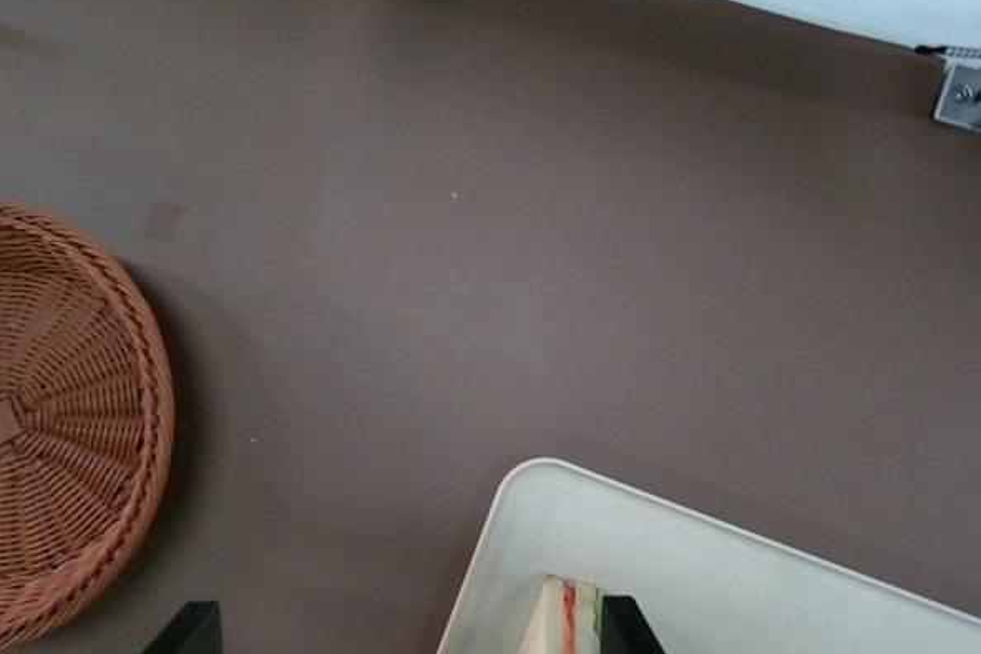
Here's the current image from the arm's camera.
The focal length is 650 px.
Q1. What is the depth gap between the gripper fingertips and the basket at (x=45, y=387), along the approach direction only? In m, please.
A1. 0.297 metres

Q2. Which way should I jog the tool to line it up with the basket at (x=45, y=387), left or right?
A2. Left

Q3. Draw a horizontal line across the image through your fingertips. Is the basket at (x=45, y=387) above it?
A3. Yes

